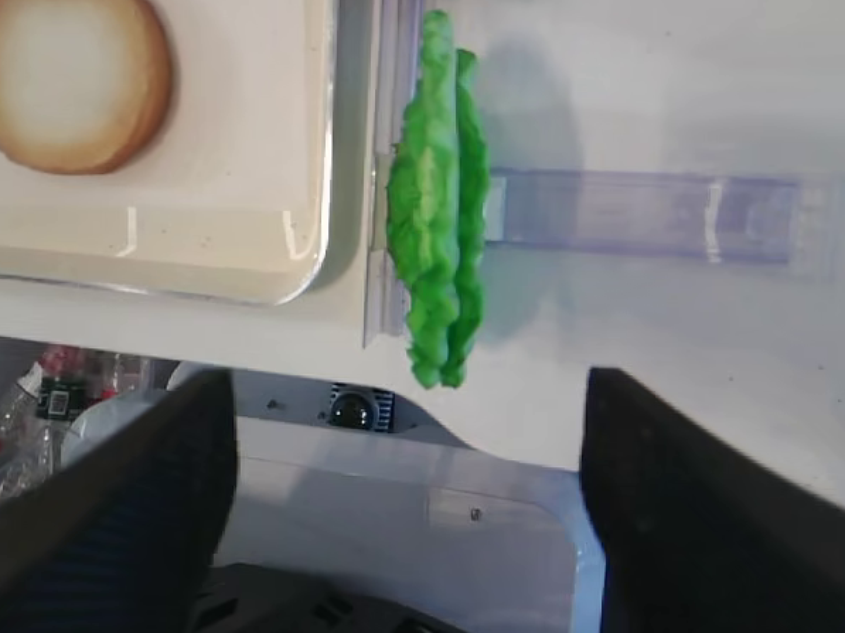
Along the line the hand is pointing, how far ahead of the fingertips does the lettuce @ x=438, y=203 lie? 0.065 m.
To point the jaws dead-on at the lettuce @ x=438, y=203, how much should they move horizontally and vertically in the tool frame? 0.008 m to the right, then 0.020 m up.
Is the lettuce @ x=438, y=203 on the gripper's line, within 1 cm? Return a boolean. False
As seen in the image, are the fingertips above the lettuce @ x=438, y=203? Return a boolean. False.
